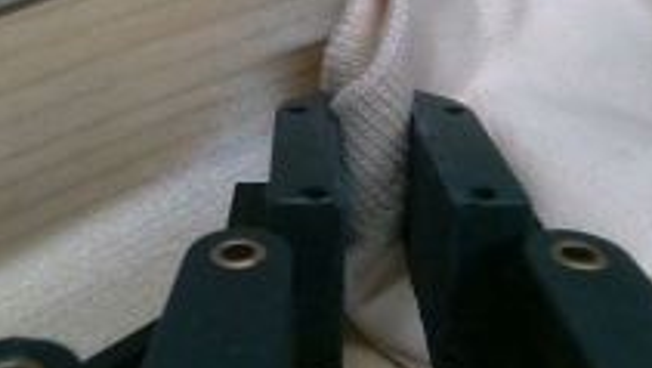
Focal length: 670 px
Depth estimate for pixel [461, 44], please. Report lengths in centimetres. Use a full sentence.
The distance between the lens and pixel [461, 44] is 10.7 centimetres.
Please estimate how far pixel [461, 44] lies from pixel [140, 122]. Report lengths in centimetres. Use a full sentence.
Pixel [461, 44] and pixel [140, 122] sit about 5.5 centimetres from each other.
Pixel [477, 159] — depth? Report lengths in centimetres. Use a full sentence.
The range from the camera to pixel [477, 159] is 8.1 centimetres.
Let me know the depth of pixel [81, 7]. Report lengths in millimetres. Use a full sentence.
Relative to the camera, pixel [81, 7] sits at a depth of 120 millimetres.
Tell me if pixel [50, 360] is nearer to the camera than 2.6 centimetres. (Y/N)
N.
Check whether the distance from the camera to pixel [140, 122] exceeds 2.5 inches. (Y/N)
Y.
